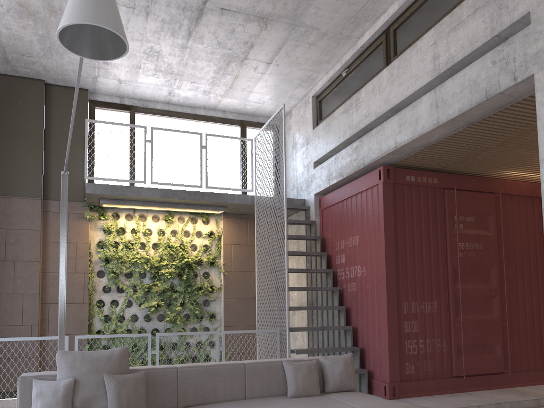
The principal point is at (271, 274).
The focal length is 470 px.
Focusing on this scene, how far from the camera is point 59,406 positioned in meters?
3.52

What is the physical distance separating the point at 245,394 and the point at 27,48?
6.01 meters

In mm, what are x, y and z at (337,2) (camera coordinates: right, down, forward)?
(826, -3417, 5868)

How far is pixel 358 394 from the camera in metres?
4.32

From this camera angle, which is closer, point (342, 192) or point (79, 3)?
point (79, 3)

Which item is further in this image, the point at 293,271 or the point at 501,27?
the point at 293,271

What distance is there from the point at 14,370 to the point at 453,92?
7.15m

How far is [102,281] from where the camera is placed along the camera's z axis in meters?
7.97

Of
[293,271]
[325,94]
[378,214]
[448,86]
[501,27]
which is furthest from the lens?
[325,94]

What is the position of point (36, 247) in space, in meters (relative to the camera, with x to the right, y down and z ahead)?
(-3.74, -0.43, 7.42)

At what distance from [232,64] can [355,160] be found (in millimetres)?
2501

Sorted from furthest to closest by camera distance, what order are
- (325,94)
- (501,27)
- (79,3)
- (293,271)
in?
(325,94) > (293,271) > (501,27) > (79,3)

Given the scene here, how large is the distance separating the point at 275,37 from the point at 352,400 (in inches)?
203

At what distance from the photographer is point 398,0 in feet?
19.0

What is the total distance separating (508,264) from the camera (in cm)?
697

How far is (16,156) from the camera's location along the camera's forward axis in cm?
743

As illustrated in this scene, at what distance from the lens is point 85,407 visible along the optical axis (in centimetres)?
363

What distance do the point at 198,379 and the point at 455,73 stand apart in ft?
13.7

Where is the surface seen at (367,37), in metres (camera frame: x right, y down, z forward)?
(1.33, -3.28, 6.45)

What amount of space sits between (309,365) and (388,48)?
436cm

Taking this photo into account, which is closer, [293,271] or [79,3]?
[79,3]

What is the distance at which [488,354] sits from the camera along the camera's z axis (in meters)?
6.67

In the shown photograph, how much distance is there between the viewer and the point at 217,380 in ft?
13.8
